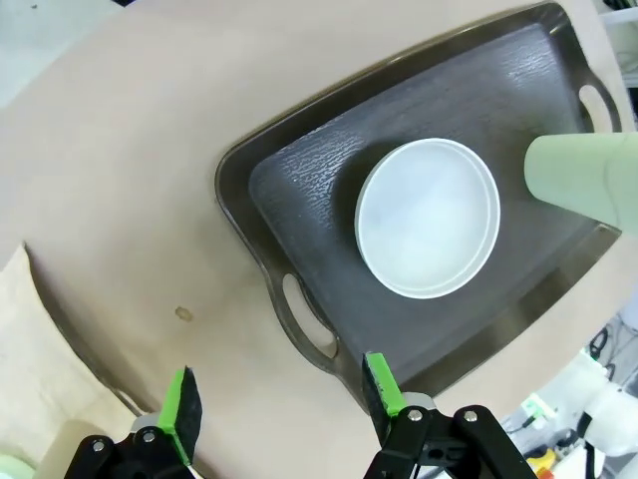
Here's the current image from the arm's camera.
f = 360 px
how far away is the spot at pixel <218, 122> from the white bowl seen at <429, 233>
roughly 7.4 inches
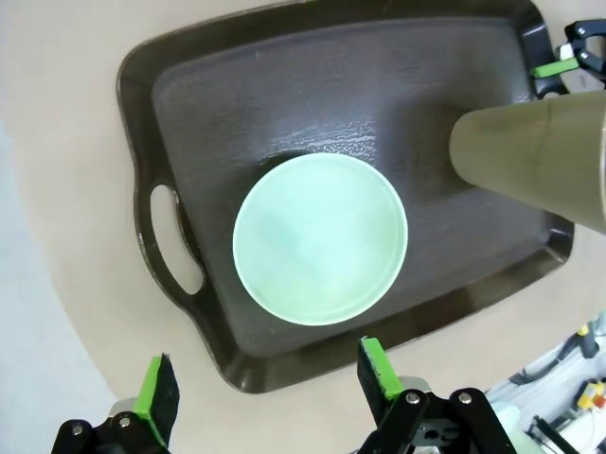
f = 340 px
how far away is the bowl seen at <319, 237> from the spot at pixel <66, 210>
roughly 8.0 inches
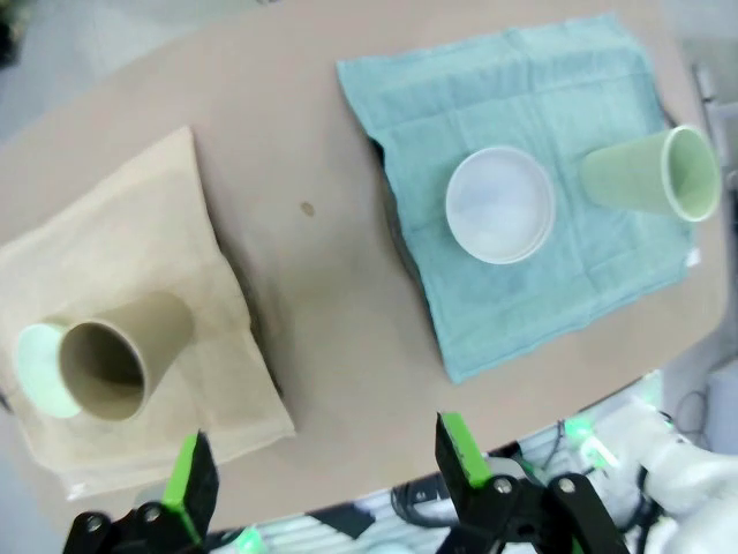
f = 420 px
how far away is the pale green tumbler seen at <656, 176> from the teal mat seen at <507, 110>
roughly 7.2 inches
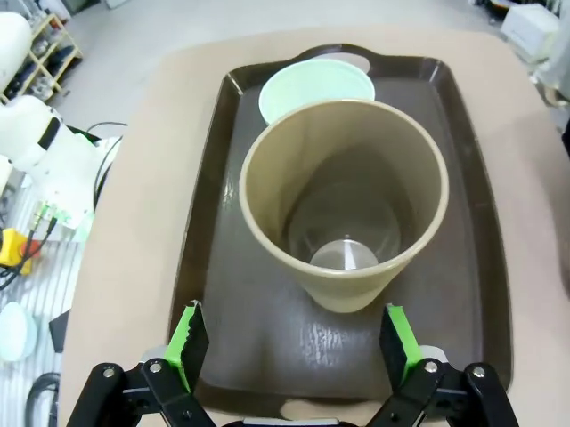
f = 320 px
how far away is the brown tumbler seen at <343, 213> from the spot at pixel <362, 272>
roughly 5.1 inches
